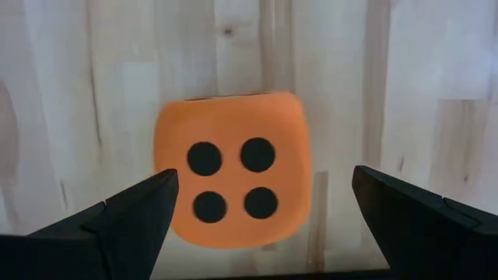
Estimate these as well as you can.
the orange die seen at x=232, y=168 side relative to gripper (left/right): left
